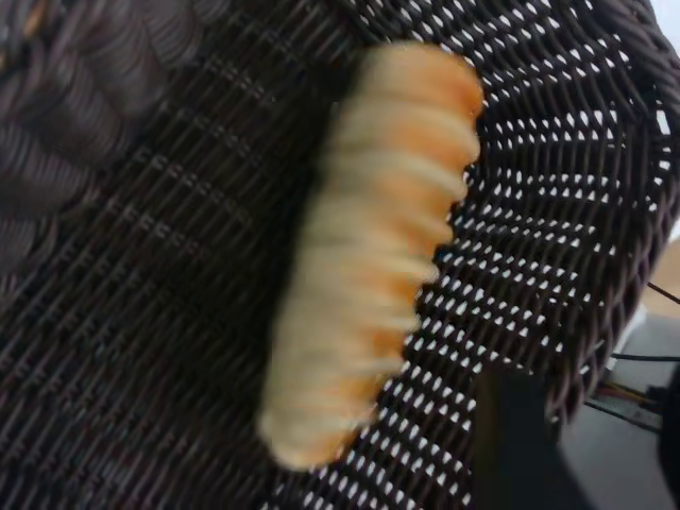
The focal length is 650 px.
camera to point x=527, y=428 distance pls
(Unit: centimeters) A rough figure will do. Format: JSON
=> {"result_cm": 10}
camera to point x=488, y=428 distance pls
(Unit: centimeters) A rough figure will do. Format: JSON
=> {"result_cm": 10}
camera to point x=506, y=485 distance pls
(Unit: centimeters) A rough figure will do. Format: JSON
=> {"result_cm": 9}
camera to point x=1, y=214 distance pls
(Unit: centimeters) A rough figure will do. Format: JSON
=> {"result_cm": 21}
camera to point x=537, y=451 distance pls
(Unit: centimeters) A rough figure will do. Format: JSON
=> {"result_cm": 9}
